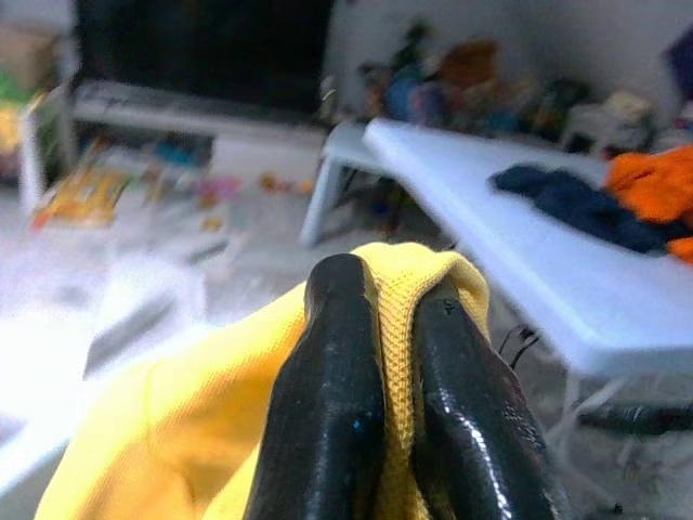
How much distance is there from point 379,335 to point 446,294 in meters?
0.016

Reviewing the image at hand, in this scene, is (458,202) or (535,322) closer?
(535,322)

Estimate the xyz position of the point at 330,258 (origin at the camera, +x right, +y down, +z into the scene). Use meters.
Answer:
(-0.004, 0.000, 0.088)

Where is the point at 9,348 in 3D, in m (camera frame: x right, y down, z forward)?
(-0.839, 0.216, 1.079)

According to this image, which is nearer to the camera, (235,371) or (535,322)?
(235,371)

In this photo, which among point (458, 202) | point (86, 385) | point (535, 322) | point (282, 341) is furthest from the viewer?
point (86, 385)

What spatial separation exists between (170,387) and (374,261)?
0.210 feet

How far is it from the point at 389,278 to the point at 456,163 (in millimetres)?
942

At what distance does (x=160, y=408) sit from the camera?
11.1 cm

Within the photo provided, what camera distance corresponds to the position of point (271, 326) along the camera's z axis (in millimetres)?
98

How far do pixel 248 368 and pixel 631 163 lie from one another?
92.2 cm

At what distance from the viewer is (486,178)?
927mm

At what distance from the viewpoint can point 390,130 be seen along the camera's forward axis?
1.076m

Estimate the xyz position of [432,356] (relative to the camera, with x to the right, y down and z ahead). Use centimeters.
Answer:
(1.2, 1.4, 6.2)

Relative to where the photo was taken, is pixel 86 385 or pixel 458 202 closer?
pixel 458 202

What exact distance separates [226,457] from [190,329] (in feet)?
4.137

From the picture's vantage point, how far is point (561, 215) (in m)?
0.770

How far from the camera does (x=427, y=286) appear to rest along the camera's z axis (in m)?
0.079

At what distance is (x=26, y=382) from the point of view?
1.016m

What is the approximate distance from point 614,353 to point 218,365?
47.8cm

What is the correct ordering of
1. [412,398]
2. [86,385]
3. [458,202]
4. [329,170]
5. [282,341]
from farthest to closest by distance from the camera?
[329,170], [86,385], [458,202], [282,341], [412,398]

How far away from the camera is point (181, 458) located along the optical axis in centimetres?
11.3

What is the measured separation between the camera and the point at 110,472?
11.5cm
